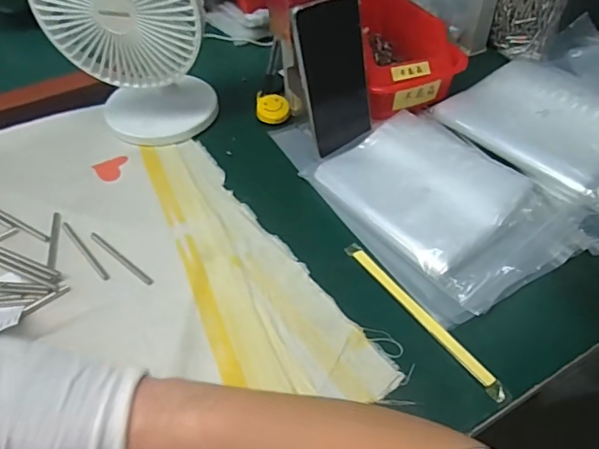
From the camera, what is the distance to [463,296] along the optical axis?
0.430 m

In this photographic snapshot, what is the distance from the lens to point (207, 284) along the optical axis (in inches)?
18.73

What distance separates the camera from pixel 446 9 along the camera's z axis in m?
0.680

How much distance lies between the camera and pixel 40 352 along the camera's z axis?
1.020 feet

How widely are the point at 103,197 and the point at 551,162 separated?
487 millimetres

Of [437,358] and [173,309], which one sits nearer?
[437,358]

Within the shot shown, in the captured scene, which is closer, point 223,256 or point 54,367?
point 54,367

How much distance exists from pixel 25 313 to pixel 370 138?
382 millimetres

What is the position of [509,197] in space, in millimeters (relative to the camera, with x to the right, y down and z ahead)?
(207, -26, 479)

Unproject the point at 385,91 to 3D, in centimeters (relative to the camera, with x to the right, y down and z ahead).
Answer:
(10.2, -15.5, 58.9)

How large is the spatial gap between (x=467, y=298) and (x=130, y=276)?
31.5cm

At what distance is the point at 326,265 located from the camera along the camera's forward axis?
0.482 metres

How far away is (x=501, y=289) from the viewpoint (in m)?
0.427

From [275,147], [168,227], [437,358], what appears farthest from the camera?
[275,147]

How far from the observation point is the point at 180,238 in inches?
20.35

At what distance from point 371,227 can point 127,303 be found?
241 millimetres

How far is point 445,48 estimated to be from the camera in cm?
62.1

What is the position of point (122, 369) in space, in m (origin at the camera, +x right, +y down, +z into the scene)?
(-0.108, 0.090, 0.316)

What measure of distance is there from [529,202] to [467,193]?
2.52 inches

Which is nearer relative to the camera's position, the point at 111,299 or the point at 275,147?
the point at 111,299

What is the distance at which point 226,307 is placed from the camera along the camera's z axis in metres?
0.456

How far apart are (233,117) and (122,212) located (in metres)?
0.185

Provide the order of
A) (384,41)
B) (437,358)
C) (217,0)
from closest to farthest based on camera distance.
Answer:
(437,358) < (384,41) < (217,0)
